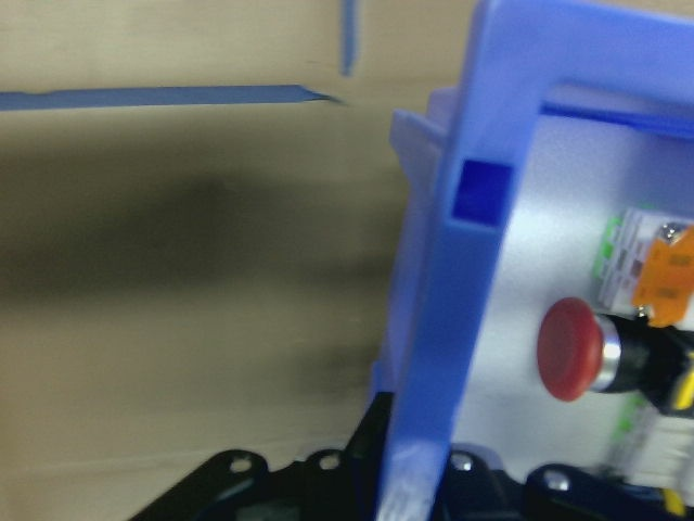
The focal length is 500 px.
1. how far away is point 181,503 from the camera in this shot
4 inches
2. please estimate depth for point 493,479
4 inches
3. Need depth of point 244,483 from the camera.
4 inches
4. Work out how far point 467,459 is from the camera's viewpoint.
4 inches
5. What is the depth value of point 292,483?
4 inches
